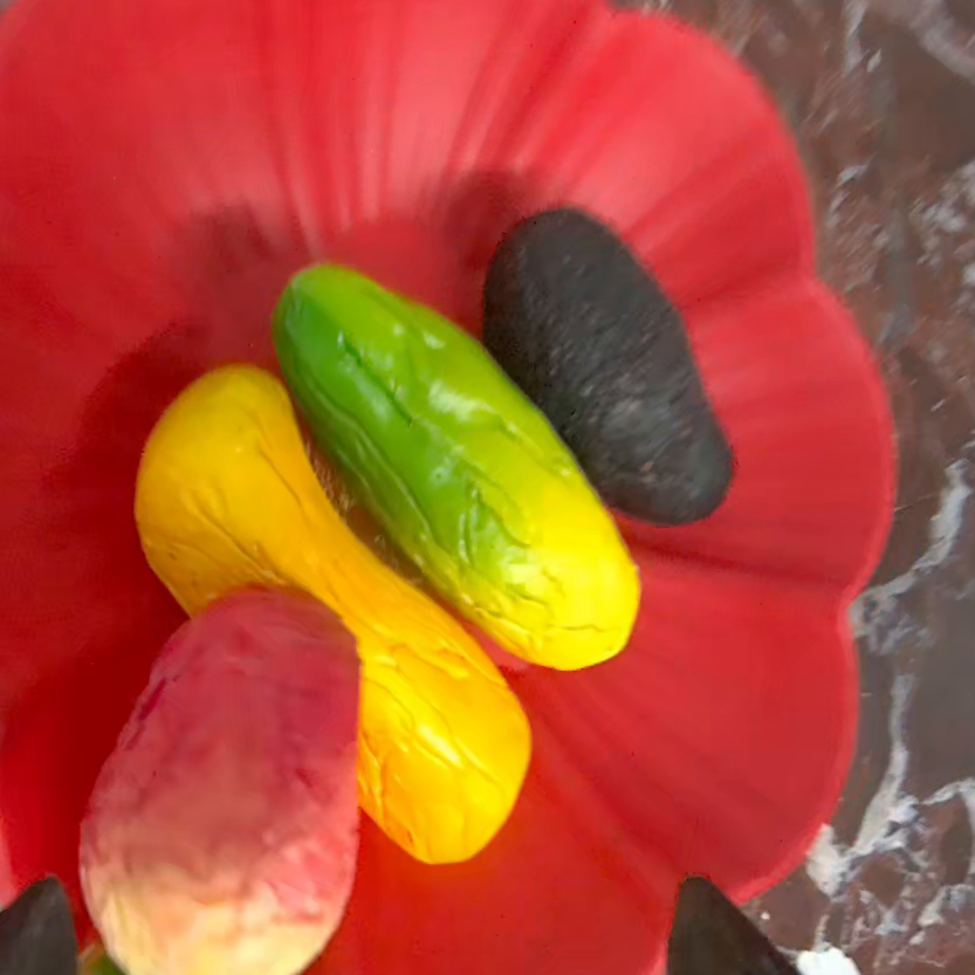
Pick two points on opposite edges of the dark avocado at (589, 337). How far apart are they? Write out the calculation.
Real size ≈ 9.1 cm
Edge pixels: (509, 234), (718, 504)
Size in pixels = √((718 - 509)² + (504 - 234)²) = 341 px
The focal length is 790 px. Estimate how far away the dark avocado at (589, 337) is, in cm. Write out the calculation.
Distance = focal length · real size / size in pixels = 790 · 9.1 / 341 = 21.1 cm
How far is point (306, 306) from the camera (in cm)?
17.4
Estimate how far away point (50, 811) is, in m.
0.149
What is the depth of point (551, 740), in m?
0.222
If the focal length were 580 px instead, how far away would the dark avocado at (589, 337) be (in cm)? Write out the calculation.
Distance = focal length · real size / size in pixels = 580 · 9.1 / 341 = 15.5 cm
